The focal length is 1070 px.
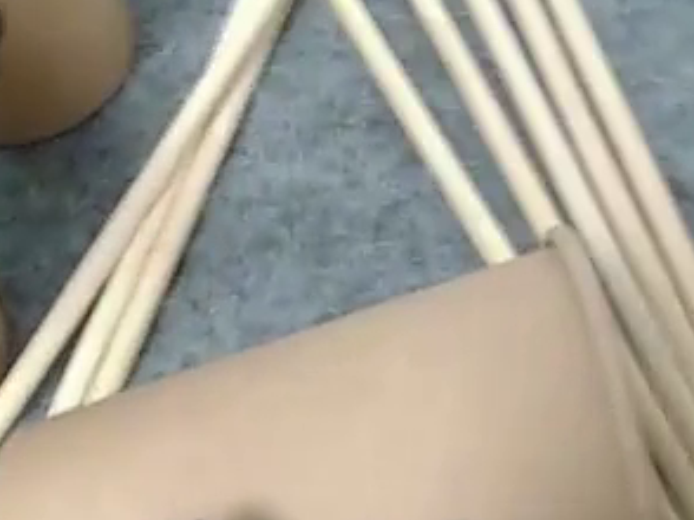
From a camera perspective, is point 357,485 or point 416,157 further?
point 416,157

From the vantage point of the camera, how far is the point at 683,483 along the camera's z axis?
183mm

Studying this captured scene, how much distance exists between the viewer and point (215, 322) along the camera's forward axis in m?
0.206

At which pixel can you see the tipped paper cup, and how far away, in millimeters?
(329, 466), 128 millimeters

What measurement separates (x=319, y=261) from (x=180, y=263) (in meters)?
0.028

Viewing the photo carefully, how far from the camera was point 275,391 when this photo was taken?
137 millimetres

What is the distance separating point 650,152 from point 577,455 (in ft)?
0.345

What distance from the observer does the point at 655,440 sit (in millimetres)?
187

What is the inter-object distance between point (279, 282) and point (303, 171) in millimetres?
25

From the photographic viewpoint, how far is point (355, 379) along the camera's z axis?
132 mm

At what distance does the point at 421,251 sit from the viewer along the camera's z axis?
0.682ft

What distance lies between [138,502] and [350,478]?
0.096 ft

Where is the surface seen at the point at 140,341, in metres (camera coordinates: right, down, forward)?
(-0.039, 0.015, 0.203)

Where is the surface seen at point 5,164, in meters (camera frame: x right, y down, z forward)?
(-0.073, -0.020, 0.231)

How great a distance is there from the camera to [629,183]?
0.689ft

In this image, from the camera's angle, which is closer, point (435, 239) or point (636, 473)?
point (636, 473)

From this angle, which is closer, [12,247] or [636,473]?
[636,473]

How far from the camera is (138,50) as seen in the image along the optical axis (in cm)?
24.2
